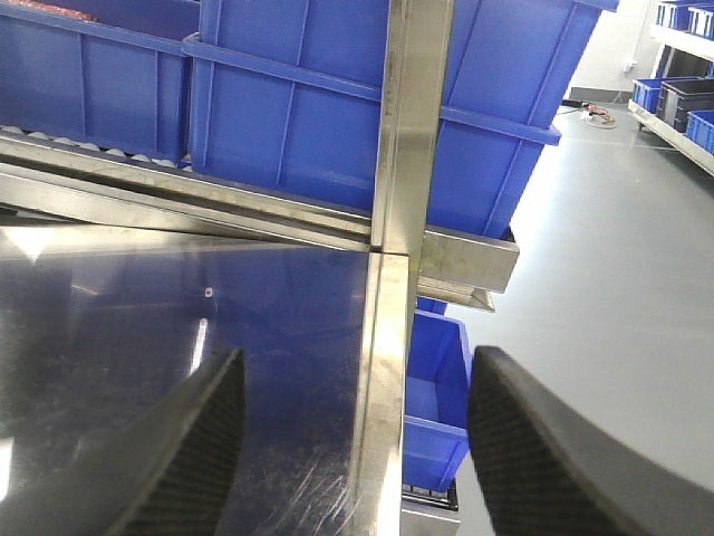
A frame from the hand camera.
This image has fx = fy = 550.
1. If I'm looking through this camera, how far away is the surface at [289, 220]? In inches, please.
About 28.3 inches.
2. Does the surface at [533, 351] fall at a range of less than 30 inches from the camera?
No.
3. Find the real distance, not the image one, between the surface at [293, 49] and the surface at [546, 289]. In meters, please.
About 1.522 meters.
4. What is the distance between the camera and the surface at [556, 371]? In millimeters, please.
About 1546 millimeters.
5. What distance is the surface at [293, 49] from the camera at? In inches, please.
About 26.1 inches.
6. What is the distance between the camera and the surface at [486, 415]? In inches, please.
About 4.3 inches.
